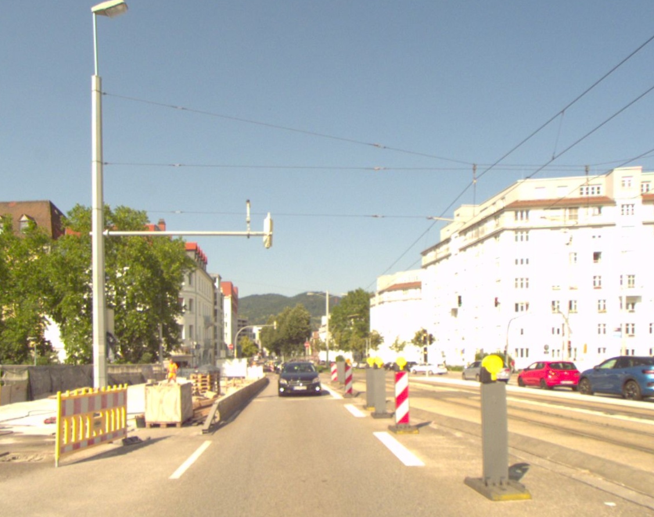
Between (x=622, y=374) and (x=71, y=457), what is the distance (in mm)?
17865

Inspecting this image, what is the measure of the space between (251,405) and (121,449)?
927 cm

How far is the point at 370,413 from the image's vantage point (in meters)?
14.3

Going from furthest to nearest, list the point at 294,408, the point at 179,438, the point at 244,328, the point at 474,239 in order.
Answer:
the point at 474,239 > the point at 244,328 > the point at 294,408 > the point at 179,438

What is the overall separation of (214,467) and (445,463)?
351 cm

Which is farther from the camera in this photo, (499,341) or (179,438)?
(499,341)

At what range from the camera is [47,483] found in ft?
22.1

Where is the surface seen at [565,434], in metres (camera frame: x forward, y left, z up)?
(9.58, -4.36, -3.26)

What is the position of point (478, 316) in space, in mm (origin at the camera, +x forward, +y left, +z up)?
(72773, -20278, -8212)

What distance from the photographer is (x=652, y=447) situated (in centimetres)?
825

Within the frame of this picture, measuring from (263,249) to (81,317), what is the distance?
35199 millimetres

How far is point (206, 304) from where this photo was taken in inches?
2972

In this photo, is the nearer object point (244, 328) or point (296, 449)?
point (296, 449)

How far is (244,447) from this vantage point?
9.27 meters

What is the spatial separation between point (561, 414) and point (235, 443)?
8282 millimetres

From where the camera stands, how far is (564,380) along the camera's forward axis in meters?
24.1

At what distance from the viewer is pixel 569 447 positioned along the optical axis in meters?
8.27

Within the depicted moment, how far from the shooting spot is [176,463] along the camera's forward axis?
798 centimetres

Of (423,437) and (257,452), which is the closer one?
(257,452)

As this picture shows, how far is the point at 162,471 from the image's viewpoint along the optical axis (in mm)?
7351

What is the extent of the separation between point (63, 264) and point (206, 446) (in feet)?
130

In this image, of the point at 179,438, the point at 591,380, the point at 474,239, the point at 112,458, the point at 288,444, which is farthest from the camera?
the point at 474,239

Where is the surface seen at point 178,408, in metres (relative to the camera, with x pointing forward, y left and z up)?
(11.28, 3.37, -3.35)
